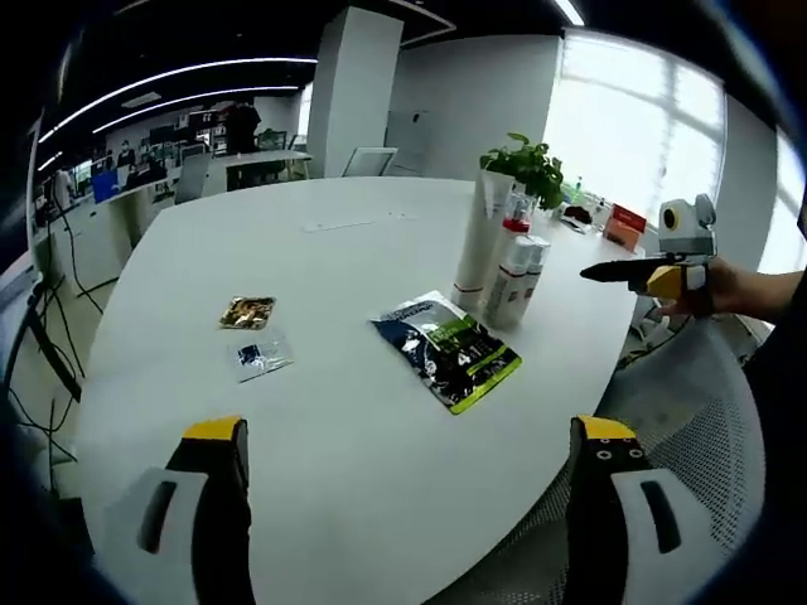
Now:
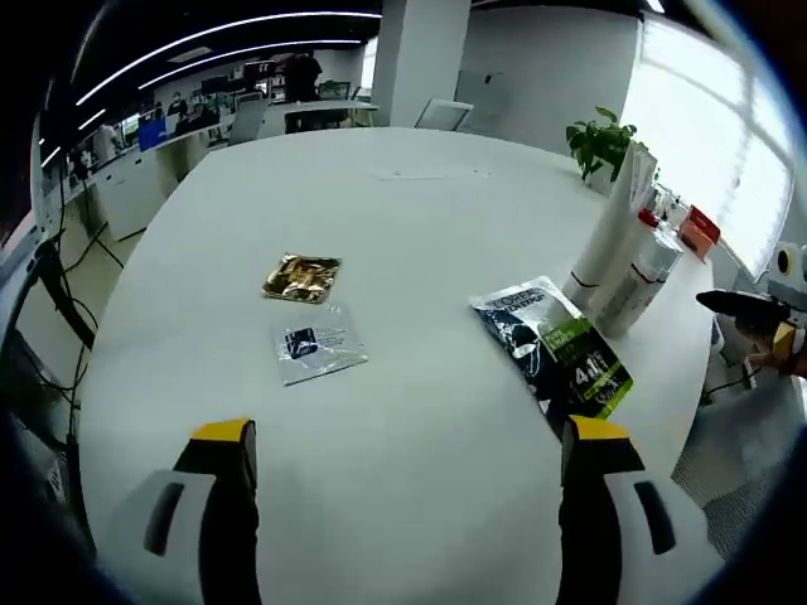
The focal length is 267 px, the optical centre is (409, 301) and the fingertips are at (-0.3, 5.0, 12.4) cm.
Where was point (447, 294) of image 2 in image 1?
[354, 314]
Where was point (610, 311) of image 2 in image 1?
[491, 307]
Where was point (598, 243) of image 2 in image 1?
[468, 255]
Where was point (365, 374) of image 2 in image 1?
[293, 371]
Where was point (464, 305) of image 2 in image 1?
[365, 320]
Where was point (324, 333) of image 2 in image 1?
[265, 347]
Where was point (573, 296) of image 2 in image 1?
[459, 302]
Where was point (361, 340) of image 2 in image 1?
[291, 349]
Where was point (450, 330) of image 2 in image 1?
[356, 338]
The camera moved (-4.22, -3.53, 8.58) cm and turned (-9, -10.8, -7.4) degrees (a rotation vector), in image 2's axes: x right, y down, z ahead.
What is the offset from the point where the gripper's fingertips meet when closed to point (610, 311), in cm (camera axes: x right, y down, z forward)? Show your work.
Same point in image 1: (491, 307)
Lens distortion: too large to triangulate
Depth ~ 22.1 cm
Right of the camera ~ 21.1 cm
Down from the camera ~ 1.1 cm
From the fingertips = (right, down, depth) - fingertips = (21.1, 1.1, 22.1) - (-0.3, 5.0, 12.4) = (21.4, -3.9, 9.7) cm
Between the fingers? no
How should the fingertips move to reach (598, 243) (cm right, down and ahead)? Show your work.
Same point in image 1: (468, 255)
Lens distortion: too large to triangulate
Depth ~ 20.8 cm
Right of the camera ~ 18.4 cm
Down from the camera ~ -5.6 cm
From the fingertips = (right, down, depth) - fingertips = (18.4, -5.6, 20.8) - (-0.3, 5.0, 12.4) = (18.7, -10.6, 8.4) cm
Between the fingers? no
